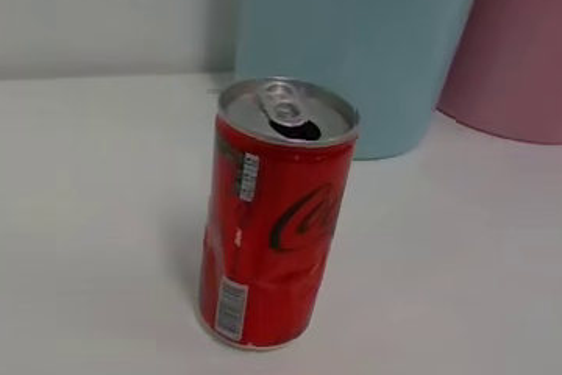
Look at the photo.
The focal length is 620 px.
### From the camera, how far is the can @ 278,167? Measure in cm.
Around 20.9 centimetres.

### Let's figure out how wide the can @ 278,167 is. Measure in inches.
My estimate is 1.9 inches.

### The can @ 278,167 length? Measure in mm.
My estimate is 111 millimetres.

